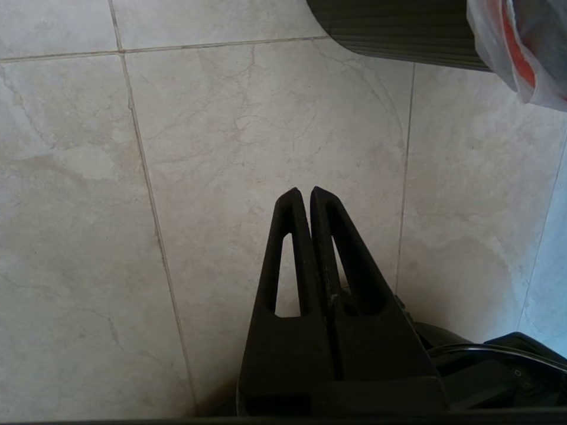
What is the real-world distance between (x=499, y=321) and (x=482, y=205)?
0.26 metres

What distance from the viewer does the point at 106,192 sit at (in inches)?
14.07

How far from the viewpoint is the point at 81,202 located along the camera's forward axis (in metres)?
0.35

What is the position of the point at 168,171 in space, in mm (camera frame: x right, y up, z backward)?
(-113, 40, -372)

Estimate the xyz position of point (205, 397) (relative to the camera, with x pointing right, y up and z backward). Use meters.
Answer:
(-0.103, -0.241, -0.495)

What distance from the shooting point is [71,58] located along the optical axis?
31.0cm

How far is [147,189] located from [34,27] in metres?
0.15

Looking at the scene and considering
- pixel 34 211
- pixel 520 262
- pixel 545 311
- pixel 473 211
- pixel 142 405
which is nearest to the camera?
pixel 34 211

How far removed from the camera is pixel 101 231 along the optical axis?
369 millimetres

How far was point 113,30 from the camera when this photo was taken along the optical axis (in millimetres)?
315

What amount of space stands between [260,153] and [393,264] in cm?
25.7

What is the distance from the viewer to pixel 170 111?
1.158 ft

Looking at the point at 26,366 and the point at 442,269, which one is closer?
the point at 26,366

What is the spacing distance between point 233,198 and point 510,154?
0.40 m

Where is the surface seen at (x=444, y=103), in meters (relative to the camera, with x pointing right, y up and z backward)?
(0.192, 0.132, -0.469)

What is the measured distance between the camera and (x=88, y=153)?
1.114ft

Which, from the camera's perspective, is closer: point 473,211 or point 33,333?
point 33,333

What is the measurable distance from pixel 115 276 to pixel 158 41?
23.1 cm

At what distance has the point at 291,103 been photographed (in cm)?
39.5

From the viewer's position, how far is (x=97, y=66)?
31.9cm

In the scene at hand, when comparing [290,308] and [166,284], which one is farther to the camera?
[290,308]

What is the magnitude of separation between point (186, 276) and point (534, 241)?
1.840ft

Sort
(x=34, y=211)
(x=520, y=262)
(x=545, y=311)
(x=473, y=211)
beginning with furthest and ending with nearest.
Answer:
(x=545, y=311) > (x=520, y=262) > (x=473, y=211) > (x=34, y=211)
